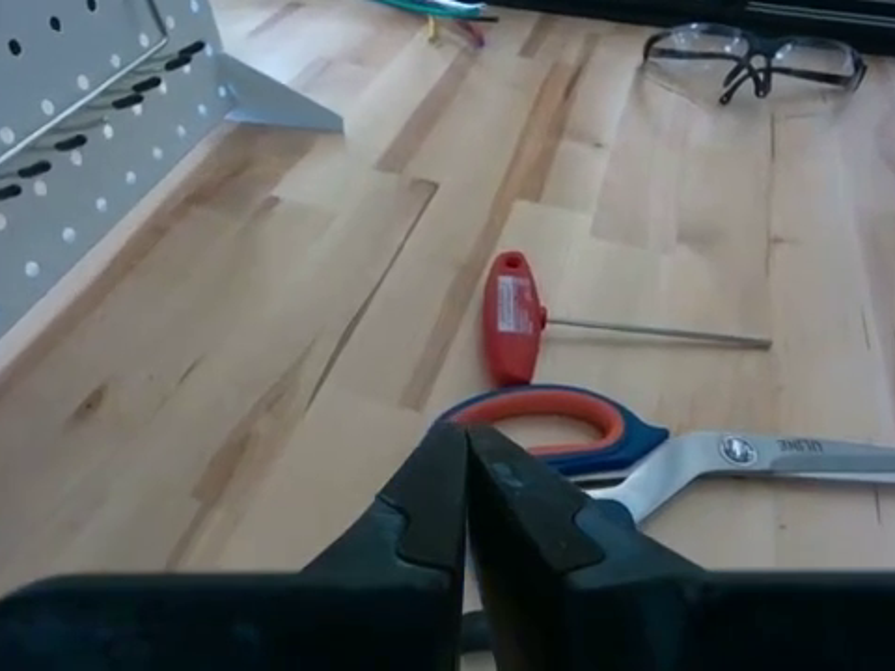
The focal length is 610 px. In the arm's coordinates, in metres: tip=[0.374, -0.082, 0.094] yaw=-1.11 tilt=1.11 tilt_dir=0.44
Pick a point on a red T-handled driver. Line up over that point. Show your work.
Red T-handled driver: pixel (513, 310)
Going straight down, the gripper lands at: (430, 637)
Offset right in the picture: about 0.036 m
Offset up in the picture: about 0.125 m
Picture right, in the arm's axes = (cos(yaw), sin(yaw)) = (cos(-1.11), sin(-1.11)) = (0.445, -0.896)
Picture up, in the arm's axes = (-sin(yaw), cos(yaw)) = (0.896, 0.445)
Move = offset right * picture right + offset up * picture up = 0.036 * (0.445, -0.896) + 0.125 * (0.896, 0.445) = (0.128, 0.023) m
Target = tip + move = (0.374, -0.082) + (0.128, 0.023) = (0.502, -0.059) m
Length of the move = sqrt(0.128^2 + 0.023^2) = 0.130 m
Lined up to begin with (within 0.02 m)? 0.130 >= 0.02, so no
